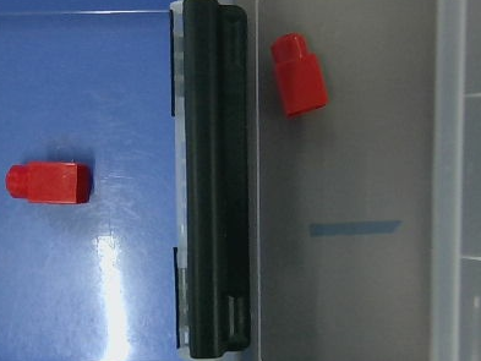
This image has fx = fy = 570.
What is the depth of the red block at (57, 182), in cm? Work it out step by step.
True size ~ 6.3 cm
Edges: (6, 182), (91, 182)
Apparent size = 91 - 6 = 85 px
Distance = focal length * true size / apparent size = 570 * 6.3 / 85 = 42.2 cm
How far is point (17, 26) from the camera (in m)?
0.451
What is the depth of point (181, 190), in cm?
29.7
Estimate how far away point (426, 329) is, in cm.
46.0
